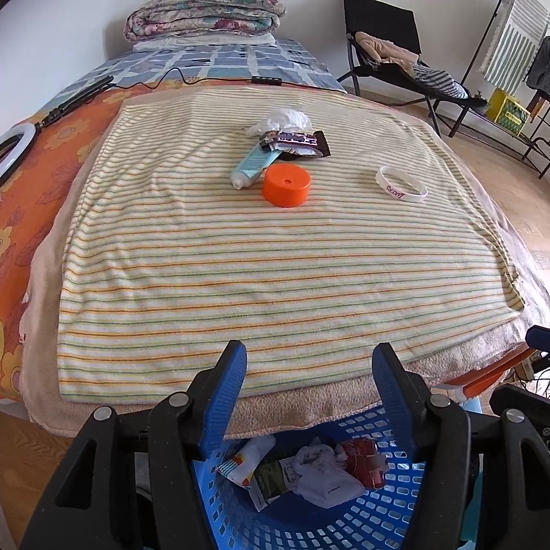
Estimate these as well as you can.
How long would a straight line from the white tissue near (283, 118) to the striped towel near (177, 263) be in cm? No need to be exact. Roughly 23cm.
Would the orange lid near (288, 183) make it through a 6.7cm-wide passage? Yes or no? Yes.
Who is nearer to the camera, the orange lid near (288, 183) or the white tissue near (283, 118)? The orange lid.
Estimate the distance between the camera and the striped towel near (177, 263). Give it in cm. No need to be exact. Roughly 20cm.
